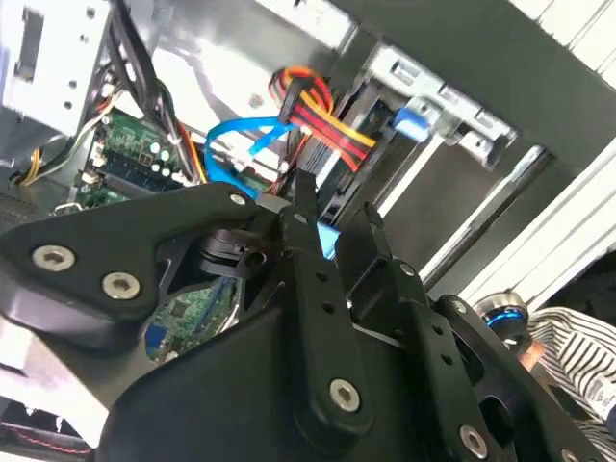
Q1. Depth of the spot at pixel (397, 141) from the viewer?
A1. 19.2 cm, roughly.

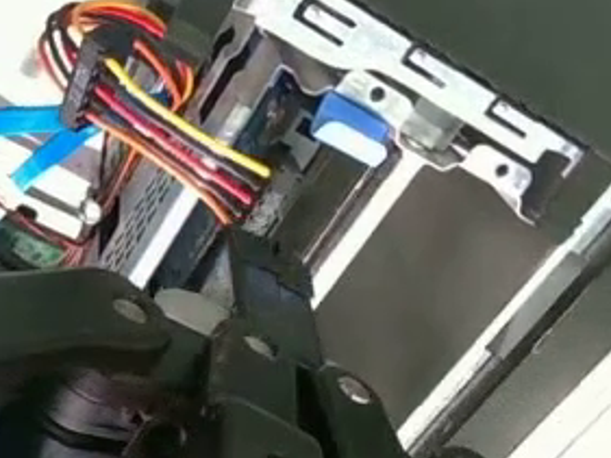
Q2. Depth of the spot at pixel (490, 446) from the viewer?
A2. 22.2 cm, roughly.

